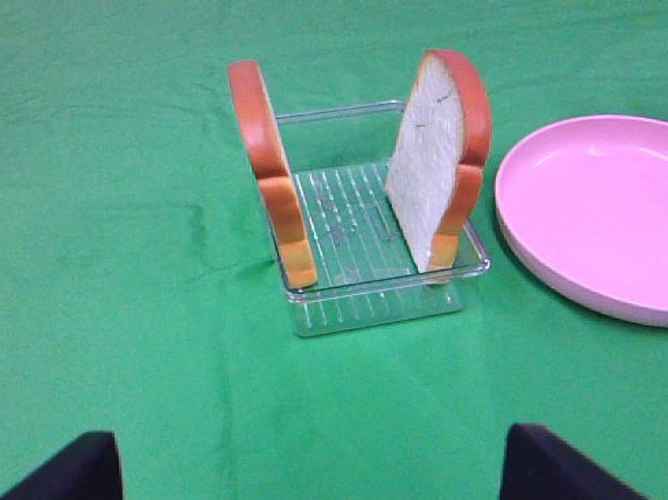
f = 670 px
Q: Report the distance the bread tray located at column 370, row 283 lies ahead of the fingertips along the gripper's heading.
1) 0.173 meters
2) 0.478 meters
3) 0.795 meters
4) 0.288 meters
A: 4) 0.288 meters
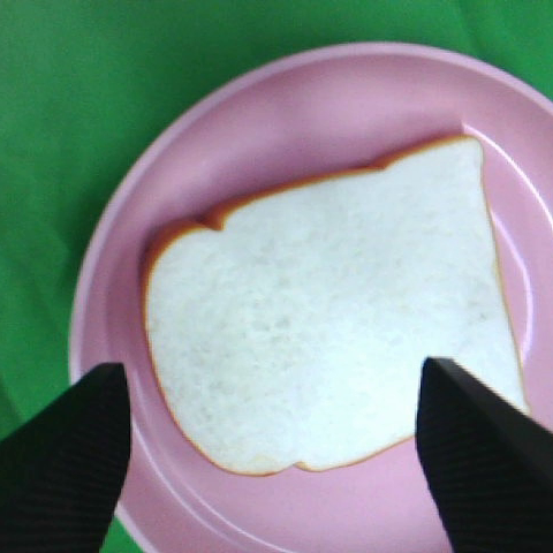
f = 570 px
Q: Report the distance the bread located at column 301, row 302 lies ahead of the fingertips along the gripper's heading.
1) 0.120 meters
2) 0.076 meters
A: 2) 0.076 meters
